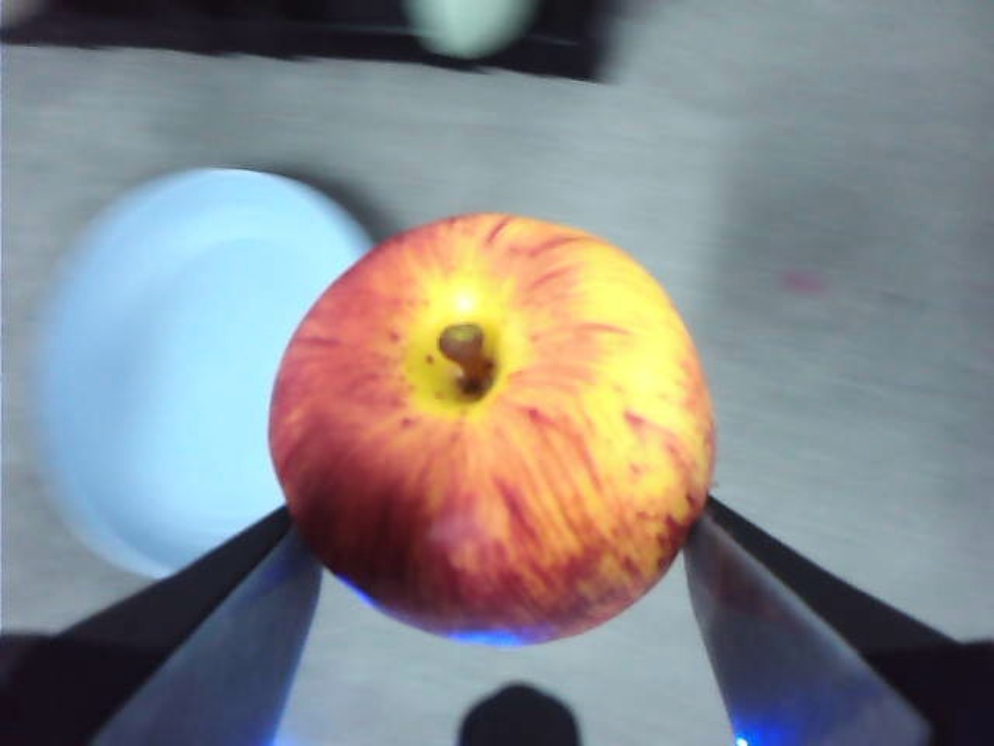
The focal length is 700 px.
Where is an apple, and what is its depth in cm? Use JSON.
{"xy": [490, 428], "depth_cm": 9.5}
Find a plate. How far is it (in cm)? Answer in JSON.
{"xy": [173, 358], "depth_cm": 37.7}
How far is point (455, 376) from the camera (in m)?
0.102
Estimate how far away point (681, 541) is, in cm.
10.5
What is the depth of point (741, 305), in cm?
30.0
